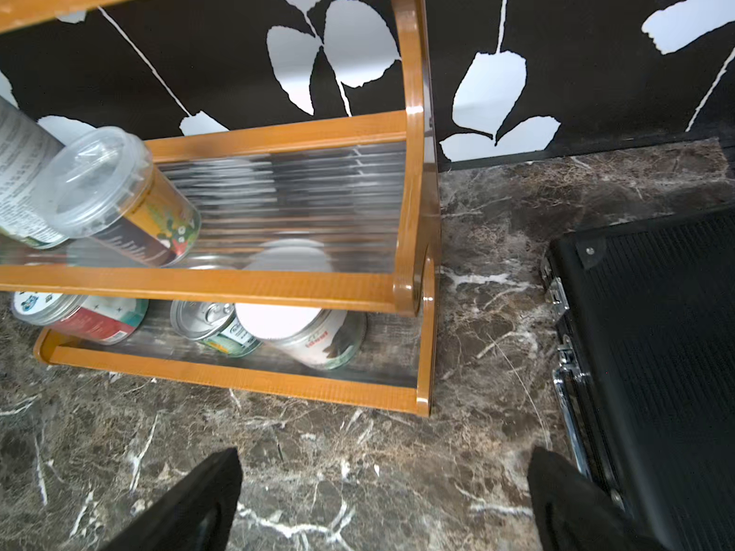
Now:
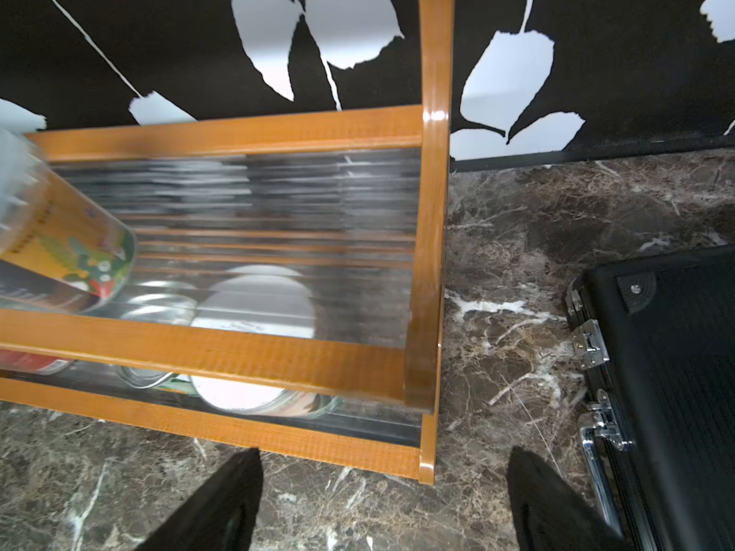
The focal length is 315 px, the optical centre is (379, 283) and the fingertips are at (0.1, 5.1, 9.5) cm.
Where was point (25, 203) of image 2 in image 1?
[142, 179]
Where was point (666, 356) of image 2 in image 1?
[614, 302]
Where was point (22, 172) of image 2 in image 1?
[141, 159]
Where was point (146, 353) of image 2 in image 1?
[211, 288]
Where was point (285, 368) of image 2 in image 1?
[312, 290]
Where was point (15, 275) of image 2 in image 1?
[130, 229]
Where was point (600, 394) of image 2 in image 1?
[565, 338]
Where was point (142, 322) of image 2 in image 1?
[206, 270]
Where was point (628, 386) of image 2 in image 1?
[583, 327]
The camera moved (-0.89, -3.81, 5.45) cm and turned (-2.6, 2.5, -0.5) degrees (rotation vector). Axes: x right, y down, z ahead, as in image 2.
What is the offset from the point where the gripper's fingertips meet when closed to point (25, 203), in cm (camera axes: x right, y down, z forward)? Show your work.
In image 1: (142, 179)
Lens distortion: small
With the camera's turn undone = (142, 179) rotated by (2.6, -2.5, 0.5) degrees = (116, 157)
Parallax in x = 116 - 25 = 91 px
Pixels from centre = 116 - 379 = -263 px
Depth = (focal length × move right - pixels from centre × move ahead) / parallax = (315 × (-0.89) - (-263) × 5.45) / 91 = (-280.35 - (-1433.35)) / 91 = 1153 / 91 = 12.7 cm
Right of the camera ≈ -14.3 cm
Down from the camera ≈ -3.0 cm
Offset = (right, down, depth) - fingertips = (-14.3, -3.0, 12.7) - (0.1, 5.1, 9.5) = (-14.4, -8.1, 3.2) cm
Between the fingers? no
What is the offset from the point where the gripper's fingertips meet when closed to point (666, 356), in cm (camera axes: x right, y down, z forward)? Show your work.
In image 1: (614, 302)
Lens distortion: small
With the camera's turn undone = (614, 302) rotated by (2.6, -2.5, 0.5) degrees = (593, 289)
Parallax in x = 593 - 666 = -73 px
Pixels from centre = 593 - 379 = 214 px
Depth = (focal length × move right - pixels from centre × move ahead) / parallax = (315 × (-0.89) - 214 × 5.45) / (-73) = (-280.35 - 1166.3) / (-73) = -1446.65 / (-73) = 19.8 cm
Right of the camera ≈ 18.1 cm
Down from the camera ≈ 4.3 cm
Offset = (right, down, depth) - fingertips = (18.1, 4.3, 19.8) - (0.1, 5.1, 9.5) = (18.0, -0.8, 10.3) cm
Between the fingers? no
